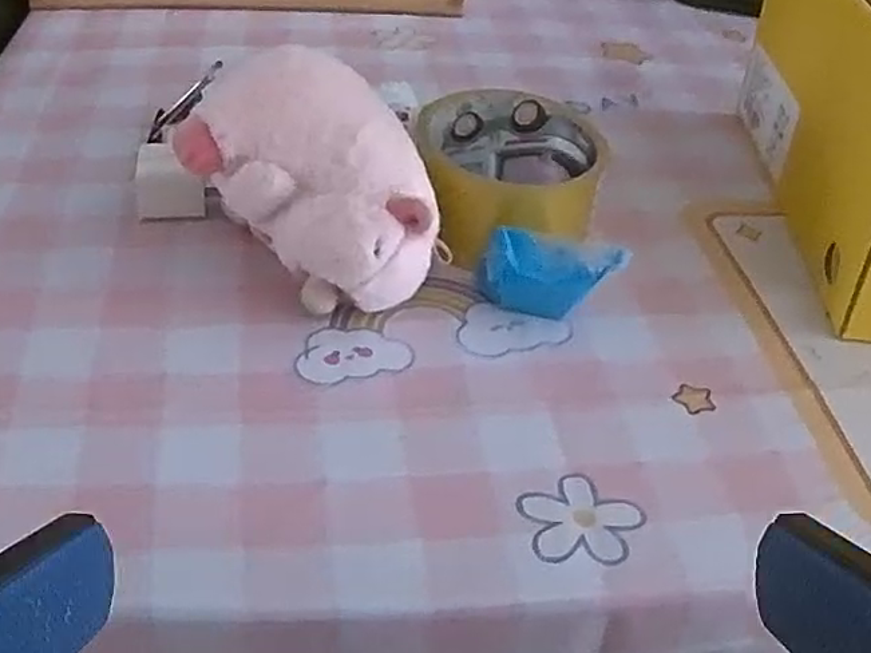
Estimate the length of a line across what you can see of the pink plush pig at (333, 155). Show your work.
True size ≈ 6.8 cm
Edges: (254, 237), (385, 104)
Size in pixels = √((385 - 254)² + (237 - 104)²) = 187 px
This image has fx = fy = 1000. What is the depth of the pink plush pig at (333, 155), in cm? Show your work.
Distance = focal length · true size / size in pixels = 1000 · 6.8 / 187 = 36.4 cm
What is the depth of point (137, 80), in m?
0.523
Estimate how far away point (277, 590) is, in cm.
27.1
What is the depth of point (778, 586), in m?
0.128
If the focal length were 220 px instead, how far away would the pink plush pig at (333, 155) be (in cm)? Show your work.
Distance = focal length · true size / size in pixels = 220 · 6.8 / 187 = 8.0 cm
